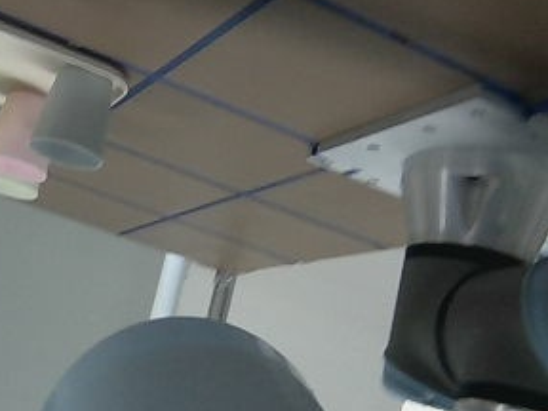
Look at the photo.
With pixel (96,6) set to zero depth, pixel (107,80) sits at twelve centimetres.
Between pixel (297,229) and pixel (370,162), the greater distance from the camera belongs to pixel (297,229).
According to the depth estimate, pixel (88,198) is one hundred thirty-six centimetres from the camera.
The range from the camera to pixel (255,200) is one hundred nineteen centimetres.
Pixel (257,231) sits one hundred thirty-four centimetres from the camera.
